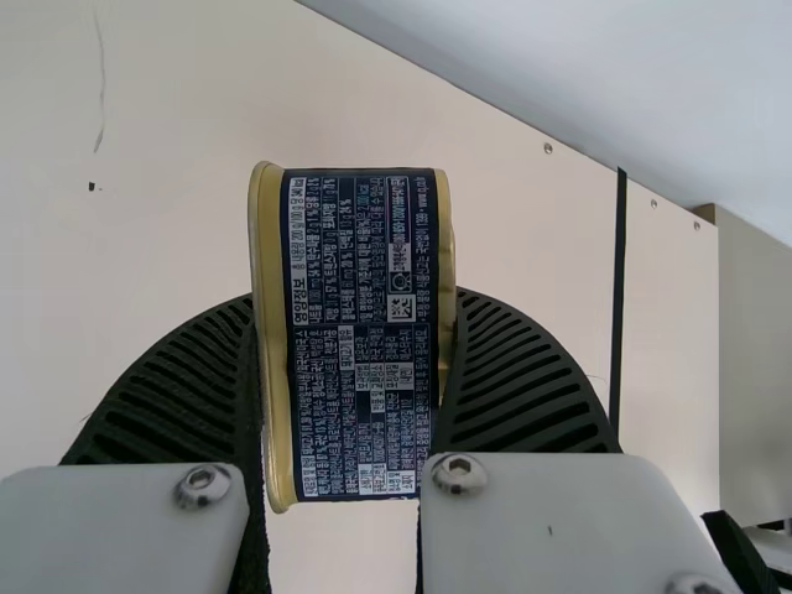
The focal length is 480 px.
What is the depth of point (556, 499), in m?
0.063
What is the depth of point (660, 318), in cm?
77.0
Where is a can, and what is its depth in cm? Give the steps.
Position in the image: (359, 334)
Edges: (346, 168), (368, 499)
Size in pixels = √((368 - 346)² + (499 - 168)²) = 332 px
Real size ≈ 8.1 cm
Distance from the camera = focal length · real size / size in pixels = 480 · 8.1 / 332 = 11.7 cm
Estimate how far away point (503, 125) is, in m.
0.604
